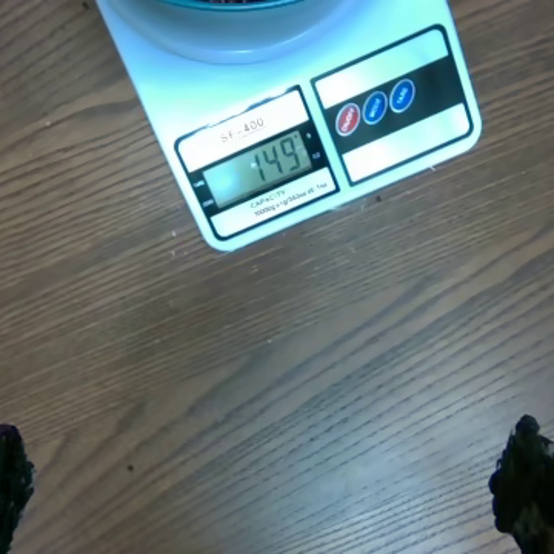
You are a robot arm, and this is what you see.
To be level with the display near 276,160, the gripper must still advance 7.2 inches.
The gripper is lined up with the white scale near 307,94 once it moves 0.7 inches to the right and 1.8 inches up.
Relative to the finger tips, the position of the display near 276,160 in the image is higher.
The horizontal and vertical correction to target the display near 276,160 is 0.1 inches to the right and 0.6 inches up.
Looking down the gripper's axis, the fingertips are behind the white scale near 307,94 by 7.4 inches.
